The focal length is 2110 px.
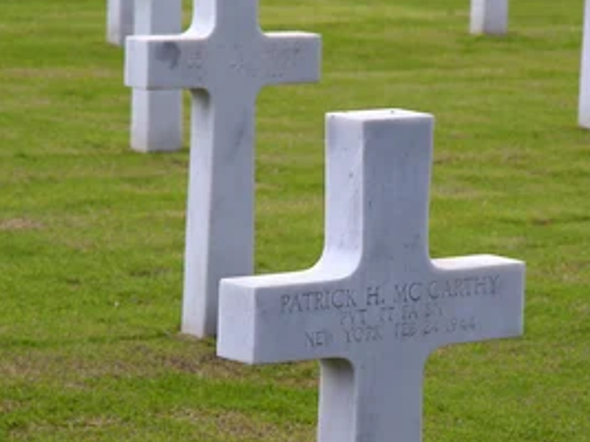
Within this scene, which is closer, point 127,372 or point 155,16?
point 127,372

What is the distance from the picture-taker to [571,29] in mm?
18226

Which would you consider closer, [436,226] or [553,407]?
[553,407]

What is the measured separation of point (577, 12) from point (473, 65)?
339 centimetres

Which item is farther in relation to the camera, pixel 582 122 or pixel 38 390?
pixel 582 122

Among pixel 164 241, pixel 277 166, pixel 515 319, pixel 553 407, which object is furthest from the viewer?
pixel 277 166

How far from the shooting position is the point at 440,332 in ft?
16.5

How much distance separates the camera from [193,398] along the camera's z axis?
25.7ft

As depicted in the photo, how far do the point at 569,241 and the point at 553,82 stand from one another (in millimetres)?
5215

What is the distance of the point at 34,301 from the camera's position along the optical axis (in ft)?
29.9

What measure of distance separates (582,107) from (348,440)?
9.42m

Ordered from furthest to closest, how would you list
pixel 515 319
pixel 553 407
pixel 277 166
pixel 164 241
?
pixel 277 166 → pixel 164 241 → pixel 553 407 → pixel 515 319

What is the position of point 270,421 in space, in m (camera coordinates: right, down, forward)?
(-0.09, 0.72, 7.58)

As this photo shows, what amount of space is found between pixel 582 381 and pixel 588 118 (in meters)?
6.02

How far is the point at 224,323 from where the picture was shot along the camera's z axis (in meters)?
4.76

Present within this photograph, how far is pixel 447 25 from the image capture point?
709 inches

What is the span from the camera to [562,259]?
10.2 metres

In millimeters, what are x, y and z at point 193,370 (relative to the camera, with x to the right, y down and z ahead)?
(-396, 581, 8221)

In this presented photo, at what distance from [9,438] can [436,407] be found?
158 cm

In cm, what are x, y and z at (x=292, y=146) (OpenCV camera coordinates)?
(-1, -45, 1277)

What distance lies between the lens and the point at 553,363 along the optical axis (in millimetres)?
8382

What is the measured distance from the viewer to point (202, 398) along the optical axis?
784 centimetres

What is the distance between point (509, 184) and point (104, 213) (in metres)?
2.43
